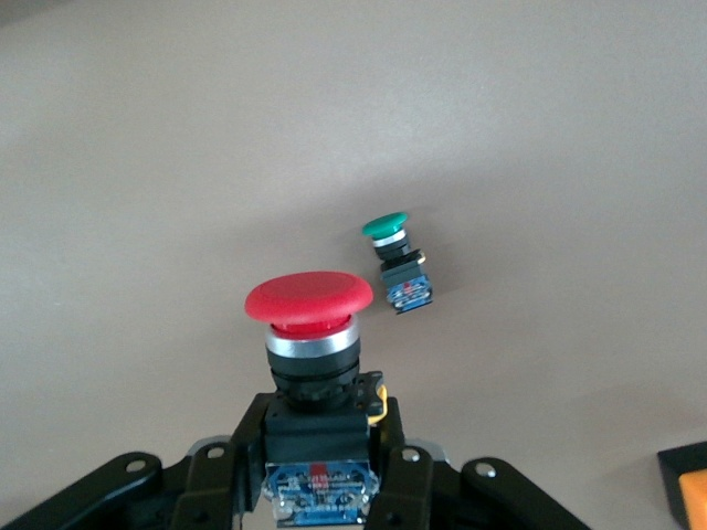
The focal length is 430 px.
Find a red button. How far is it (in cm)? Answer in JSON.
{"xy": [303, 303], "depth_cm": 12.3}
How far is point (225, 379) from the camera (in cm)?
41.4
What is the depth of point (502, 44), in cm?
33.1
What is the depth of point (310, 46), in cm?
34.1
